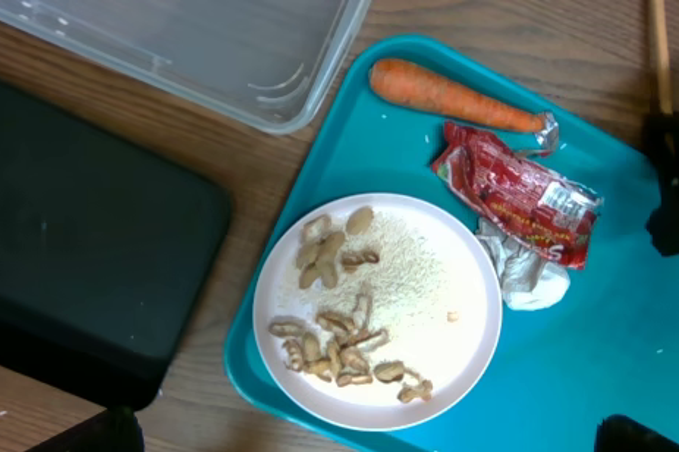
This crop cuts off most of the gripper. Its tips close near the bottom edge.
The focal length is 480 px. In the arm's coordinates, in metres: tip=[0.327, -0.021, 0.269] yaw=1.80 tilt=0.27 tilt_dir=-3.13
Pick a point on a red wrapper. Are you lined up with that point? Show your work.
Red wrapper: pixel (538, 206)
Going straight down, the gripper lands at: (346, 242)
Offset right in the picture ≈ 0.141 m
Offset up in the picture ≈ 0.029 m
Picture right, in the arm's axes = (cos(yaw), sin(yaw)) = (cos(1.80), sin(1.80)) = (-0.227, 0.974)
Picture up, in the arm's axes = (-sin(yaw), cos(yaw)) = (-0.974, -0.227)
Move = offset right · picture right + offset up · picture up = 0.141 · (-0.227, 0.974) + 0.029 · (-0.974, -0.227) = (-0.060, 0.131) m
New position = tip + move = (0.327, -0.021) + (-0.060, 0.131) = (0.267, 0.110) m
Length of the move = √((-0.060)² + 0.131²) = 0.144 m
Lined up (within 0.02 m)? 0.144 ≥ 0.02, so no
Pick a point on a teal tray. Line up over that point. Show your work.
Teal tray: pixel (607, 354)
Going straight down, the gripper lands at: (346, 242)
Offset right in the picture ≈ 0.216 m
Offset up in the picture ≈ -0.094 m
Picture right, in the arm's axes = (cos(yaw), sin(yaw)) = (cos(1.80), sin(1.80)) = (-0.227, 0.974)
Picture up, in the arm's axes = (-sin(yaw), cos(yaw)) = (-0.974, -0.227)
Move = offset right · picture right + offset up · picture up = 0.216 · (-0.227, 0.974) + (-0.094) · (-0.974, -0.227) = (0.043, 0.232) m
New position = tip + move = (0.327, -0.021) + (0.043, 0.232) = (0.370, 0.211) m
Length of the move = √(0.043² + 0.232²) = 0.236 m
Lined up before moving (within 0.02 m)? 0.236 ≥ 0.02, so no
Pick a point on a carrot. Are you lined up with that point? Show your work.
Carrot: pixel (408, 85)
Going straight down, the gripper lands at: (346, 242)
Offset right in the picture ≈ 0.041 m
Offset up in the picture ≈ 0.109 m
Picture right, in the arm's axes = (cos(yaw), sin(yaw)) = (cos(1.80), sin(1.80)) = (-0.227, 0.974)
Picture up, in the arm's axes = (-sin(yaw), cos(yaw)) = (-0.974, -0.227)
Move = offset right · picture right + offset up · picture up = 0.041 · (-0.227, 0.974) + 0.109 · (-0.974, -0.227) = (-0.115, 0.015) m
New position = tip + move = (0.327, -0.021) + (-0.115, 0.015) = (0.212, -0.006) m
Length of the move = √((-0.115)² + 0.015²) = 0.116 m
Lined up (within 0.02 m)? 0.116 ≥ 0.02, so no
